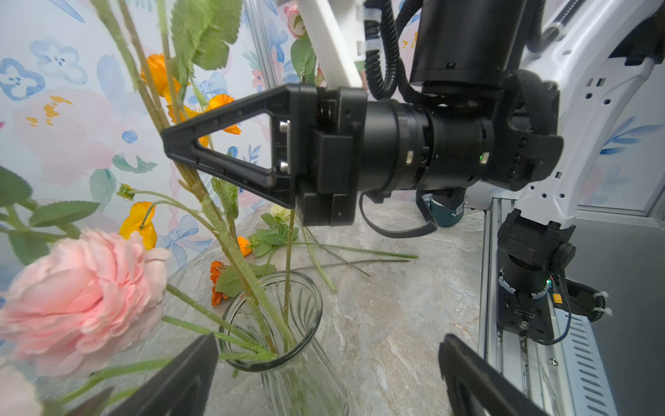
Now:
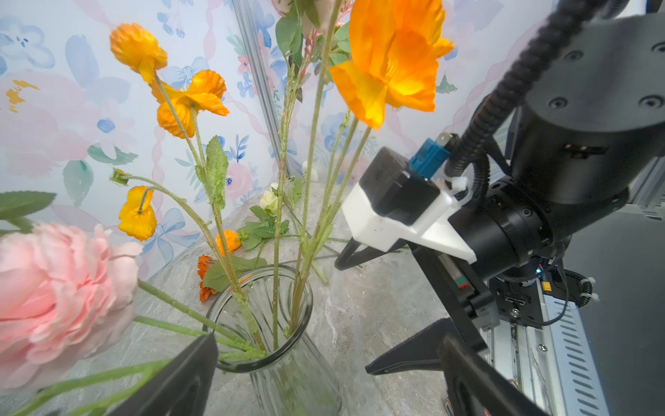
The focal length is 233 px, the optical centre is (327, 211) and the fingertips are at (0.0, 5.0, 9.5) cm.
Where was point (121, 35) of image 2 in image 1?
[151, 63]
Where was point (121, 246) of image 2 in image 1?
[152, 251]
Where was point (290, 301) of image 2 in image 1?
[300, 307]
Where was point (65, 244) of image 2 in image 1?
[109, 248]
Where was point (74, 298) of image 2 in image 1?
[118, 295]
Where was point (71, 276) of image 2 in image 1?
[114, 276]
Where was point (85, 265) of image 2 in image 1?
[126, 267]
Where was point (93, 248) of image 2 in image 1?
[131, 252]
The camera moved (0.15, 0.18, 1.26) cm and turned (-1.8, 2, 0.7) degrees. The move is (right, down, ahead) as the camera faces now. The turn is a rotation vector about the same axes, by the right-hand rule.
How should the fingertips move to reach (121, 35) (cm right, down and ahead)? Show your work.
In image 1: (151, 63)
Lens distortion: small, but non-square pixels can throw off triangulation
Depth ≈ 18.2 cm
Right of the camera ≈ -16.2 cm
Down from the camera ≈ -13.0 cm
From the fingertips = (right, down, depth) - fingertips = (-16.2, -13.0, 18.2) - (0.0, 5.0, 9.5) = (-16.2, -18.0, 8.7) cm
Between the fingers? no
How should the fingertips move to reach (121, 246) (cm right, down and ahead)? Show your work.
In image 1: (152, 251)
Lens distortion: small
Without the rotation = (152, 251) rotated by (1.8, -2, -0.7) degrees = (140, 247)
Shift in x = 140 - 121 = 19 px
Pixels from centre = 140 - 327 = -187 px
Depth = (focal length * move right - pixels from centre * move ahead) / shift = (233 * 0.15 - (-187) * 1.26) / 19 = (34.95 - (-235.62)) / 19 = 270.57 / 19 = 14.2 cm
Right of the camera ≈ -12.6 cm
Down from the camera ≈ 2.0 cm
From the fingertips = (right, down, depth) - fingertips = (-12.6, 2.0, 14.2) - (0.0, 5.0, 9.5) = (-12.6, -3.0, 4.7) cm
Between the fingers? no
